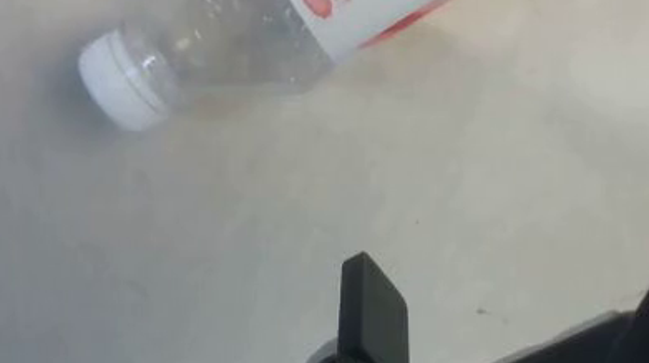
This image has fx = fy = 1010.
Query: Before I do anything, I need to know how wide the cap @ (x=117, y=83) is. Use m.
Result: ~0.019 metres.
